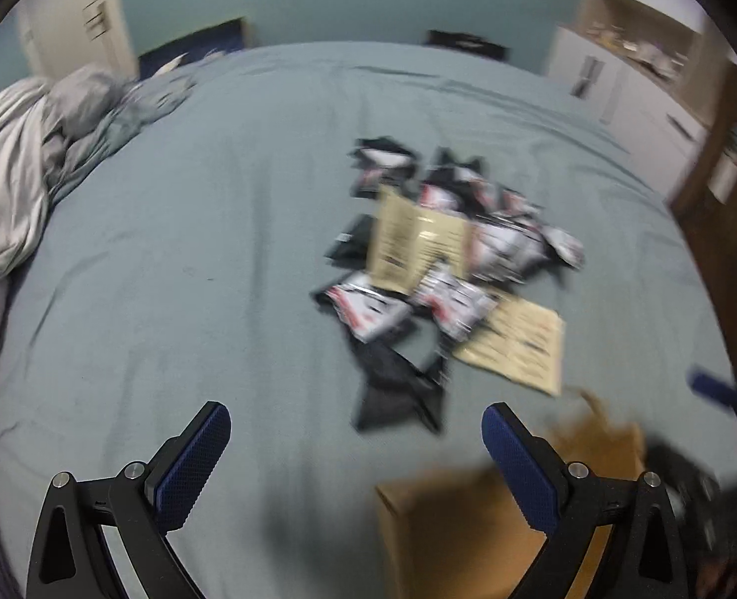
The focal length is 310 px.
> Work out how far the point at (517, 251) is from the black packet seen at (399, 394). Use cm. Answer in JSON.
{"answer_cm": 16}
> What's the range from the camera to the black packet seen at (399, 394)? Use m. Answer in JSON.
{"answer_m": 0.18}
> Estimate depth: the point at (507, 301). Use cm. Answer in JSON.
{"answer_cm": 24}
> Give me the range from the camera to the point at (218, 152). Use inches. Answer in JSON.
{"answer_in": 13}
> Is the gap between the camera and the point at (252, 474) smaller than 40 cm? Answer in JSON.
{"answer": true}
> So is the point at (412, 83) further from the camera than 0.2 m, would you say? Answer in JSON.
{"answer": true}
